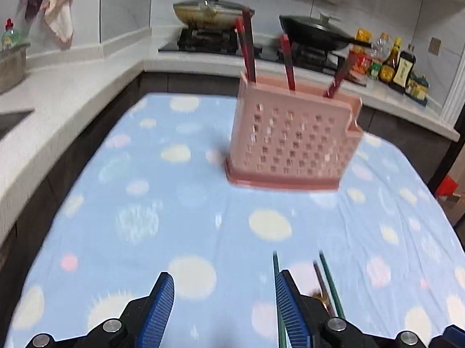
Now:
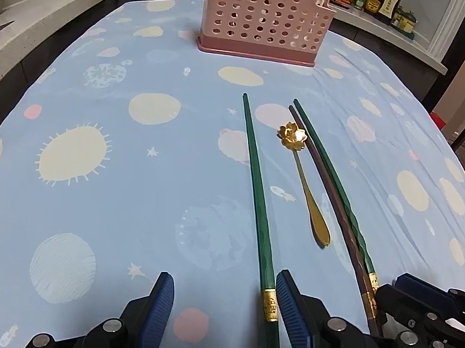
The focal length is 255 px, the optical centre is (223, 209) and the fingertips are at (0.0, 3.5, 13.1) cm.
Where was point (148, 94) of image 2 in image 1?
[184, 258]
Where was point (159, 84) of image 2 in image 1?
[192, 241]
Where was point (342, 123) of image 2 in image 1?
[361, 269]
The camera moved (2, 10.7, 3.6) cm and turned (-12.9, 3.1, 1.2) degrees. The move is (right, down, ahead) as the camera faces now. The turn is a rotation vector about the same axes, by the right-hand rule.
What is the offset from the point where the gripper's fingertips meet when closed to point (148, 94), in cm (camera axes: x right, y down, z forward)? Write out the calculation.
Same point in image 1: (184, 258)
Lens distortion: too large to triangulate
Depth ≈ 22.8 cm
Right of the camera ≈ -7.5 cm
Down from the camera ≈ -11.5 cm
From the fingertips = (right, down, depth) - fingertips = (-7.5, -11.5, 22.8) - (0.0, 3.5, 13.1) = (-7.5, -15.0, 9.7) cm
Between the fingers? no
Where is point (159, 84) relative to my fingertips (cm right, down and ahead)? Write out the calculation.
Same point in image 1: (192, 241)
Lens distortion: too large to triangulate
Depth ≈ 24.0 cm
Right of the camera ≈ -6.8 cm
Down from the camera ≈ -13.2 cm
From the fingertips = (right, down, depth) - fingertips = (-6.8, -13.2, 24.0) - (0.0, 3.5, 13.1) = (-6.8, -16.7, 10.9) cm
Between the fingers? no
